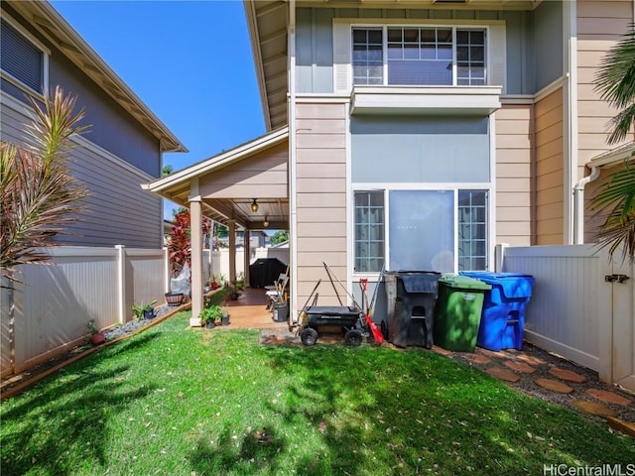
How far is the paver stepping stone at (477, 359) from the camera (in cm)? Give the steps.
Edge pixels: (465, 354), (489, 362)
True size ≈ 37.6 cm
Size in the image = √((489 - 465)² + (362 - 354)²) = 25 px
Focal length ≈ 280 px
Distance = focal length · true size / size in the image = 280 · 37.6 / 25 = 421.1 cm
